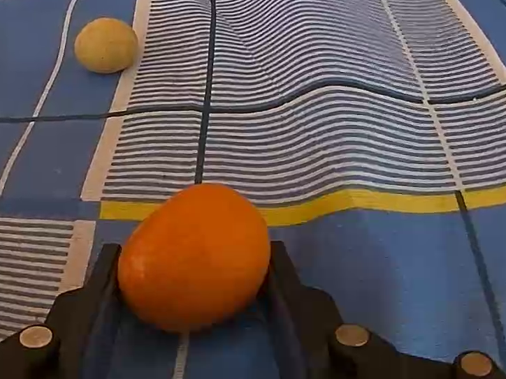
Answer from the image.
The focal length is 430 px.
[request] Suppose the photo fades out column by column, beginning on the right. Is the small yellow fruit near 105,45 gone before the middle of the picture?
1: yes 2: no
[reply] 2
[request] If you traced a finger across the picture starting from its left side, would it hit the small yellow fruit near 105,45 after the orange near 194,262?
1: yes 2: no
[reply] 2
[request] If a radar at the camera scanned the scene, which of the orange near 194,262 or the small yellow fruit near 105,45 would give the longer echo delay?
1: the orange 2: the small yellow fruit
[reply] 2
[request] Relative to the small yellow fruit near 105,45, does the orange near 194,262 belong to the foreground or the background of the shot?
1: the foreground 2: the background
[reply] 1
